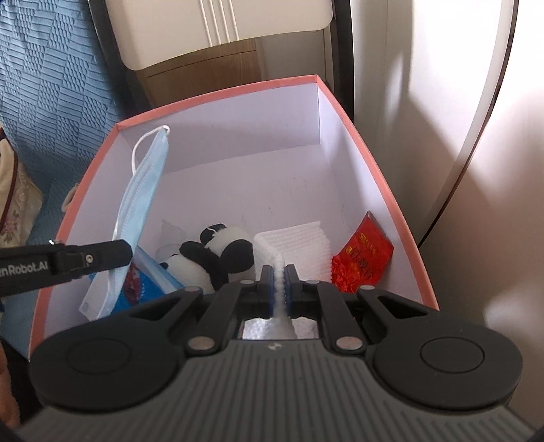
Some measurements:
1. Which is farther from the spot the photo was taken from, the point at (265,83) or the point at (157,357)?
[1] the point at (265,83)
[2] the point at (157,357)
1
2. What's the range from the camera to the point at (301,131)?
[1] 25.4 in
[2] 14.0 in
[3] 46.2 in
2
3. Estimate the distance from the camera to the point at (245,122).
[1] 7.5 in
[2] 13.2 in
2
4. Report the depth value at the point at (295,29).
[1] 33.4 in
[2] 18.6 in
[3] 10.4 in
3
5. What's the straight distance from the point at (295,29) over to the point at (265,83)?
[1] 3.3 in
[2] 7.6 in
[3] 2.2 in
[4] 5.0 in
1
6. How far is the point at (285,115) from me, looking through this camera?
[1] 26.4 in
[2] 13.1 in
2
7. From this vantage point, how far off is the point at (460,327)?
[1] 2.0 in
[2] 1.0 in
[3] 4.0 in
1
8. I want to know how far the point at (460,327) is from the point at (301,131).
[1] 50.6 in
[2] 25.9 in
[3] 13.3 in
3
